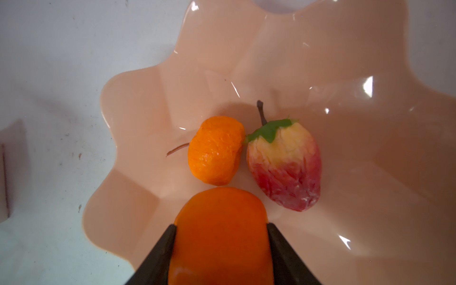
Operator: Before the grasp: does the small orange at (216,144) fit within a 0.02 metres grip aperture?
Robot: No
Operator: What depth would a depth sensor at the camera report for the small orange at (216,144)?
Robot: 0.117 metres
